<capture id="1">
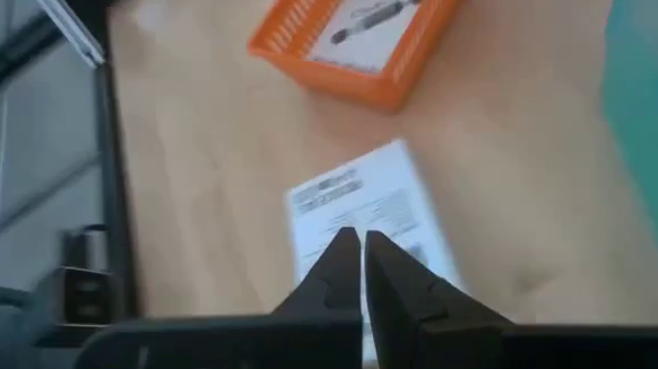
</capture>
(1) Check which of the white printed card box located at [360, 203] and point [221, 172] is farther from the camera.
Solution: Point [221, 172].
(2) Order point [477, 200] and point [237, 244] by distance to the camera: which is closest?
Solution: Point [477, 200].
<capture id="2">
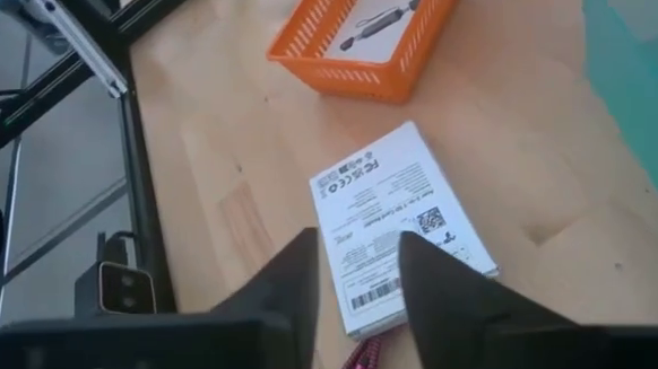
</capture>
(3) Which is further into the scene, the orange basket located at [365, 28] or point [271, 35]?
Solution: Point [271, 35].
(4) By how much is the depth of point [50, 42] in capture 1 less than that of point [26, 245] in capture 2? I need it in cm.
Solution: 130.9cm.
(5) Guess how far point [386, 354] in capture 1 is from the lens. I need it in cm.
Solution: 7.8cm.
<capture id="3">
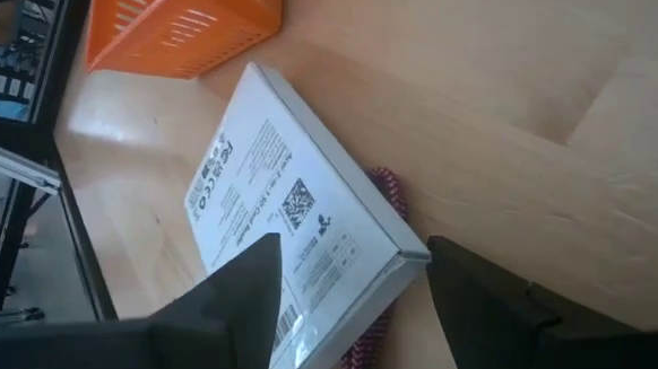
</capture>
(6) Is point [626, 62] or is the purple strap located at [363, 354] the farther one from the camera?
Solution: The purple strap located at [363, 354].
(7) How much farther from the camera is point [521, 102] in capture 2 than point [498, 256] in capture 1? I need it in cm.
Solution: 4.5cm.
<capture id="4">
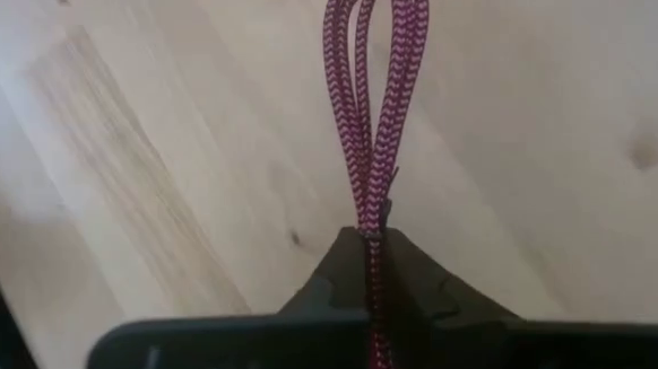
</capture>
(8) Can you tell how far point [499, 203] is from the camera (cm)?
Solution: 12.5cm.
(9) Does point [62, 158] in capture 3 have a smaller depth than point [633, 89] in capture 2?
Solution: No.
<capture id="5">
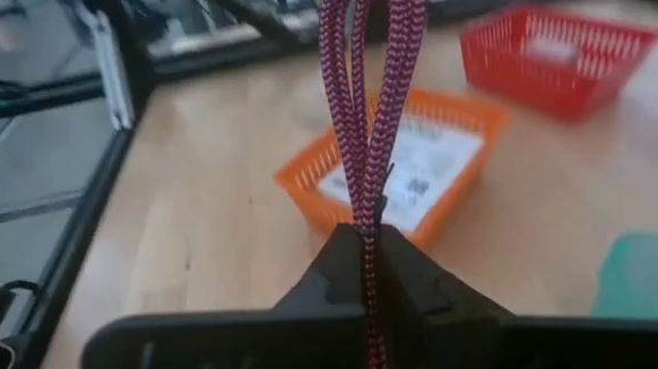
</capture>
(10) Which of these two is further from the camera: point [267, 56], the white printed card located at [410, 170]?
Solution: Point [267, 56].
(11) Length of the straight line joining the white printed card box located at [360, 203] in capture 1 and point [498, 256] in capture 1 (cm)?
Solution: 8.0cm.
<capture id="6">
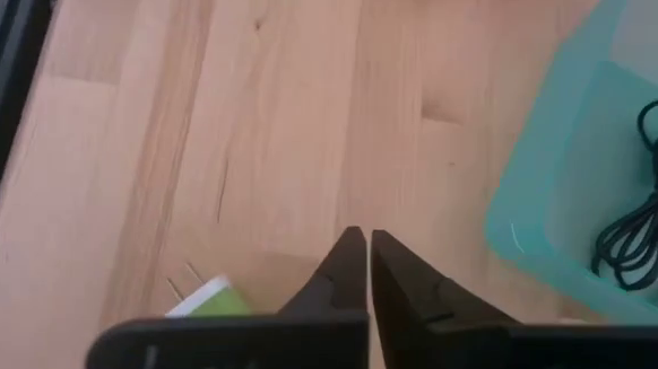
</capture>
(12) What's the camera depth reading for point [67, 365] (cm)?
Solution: 18.7cm.
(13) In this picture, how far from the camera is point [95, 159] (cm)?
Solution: 20.9cm.
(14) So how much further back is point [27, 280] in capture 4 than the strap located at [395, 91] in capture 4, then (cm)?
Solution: 5.3cm.
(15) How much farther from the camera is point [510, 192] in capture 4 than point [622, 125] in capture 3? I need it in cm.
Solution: 4.2cm.
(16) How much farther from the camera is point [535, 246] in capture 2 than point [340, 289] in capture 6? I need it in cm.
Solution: 12.8cm.
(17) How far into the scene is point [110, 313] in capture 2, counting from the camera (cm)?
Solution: 23.6cm.
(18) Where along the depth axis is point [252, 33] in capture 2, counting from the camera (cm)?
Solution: 41.6cm.
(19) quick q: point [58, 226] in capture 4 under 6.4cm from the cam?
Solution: No.
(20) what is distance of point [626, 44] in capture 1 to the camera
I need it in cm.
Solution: 16.3cm.
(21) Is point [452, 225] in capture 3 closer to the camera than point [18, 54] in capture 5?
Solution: Yes.
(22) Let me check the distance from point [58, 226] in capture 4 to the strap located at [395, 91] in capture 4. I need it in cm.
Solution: 14.5cm.
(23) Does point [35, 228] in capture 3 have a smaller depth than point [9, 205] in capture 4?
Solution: No.
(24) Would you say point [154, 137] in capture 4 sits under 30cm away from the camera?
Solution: Yes.
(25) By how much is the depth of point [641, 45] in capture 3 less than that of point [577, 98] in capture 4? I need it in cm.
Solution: 4.1cm.
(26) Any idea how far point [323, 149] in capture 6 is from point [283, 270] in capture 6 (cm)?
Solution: 7.5cm.
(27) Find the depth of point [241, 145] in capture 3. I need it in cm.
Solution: 15.3cm.
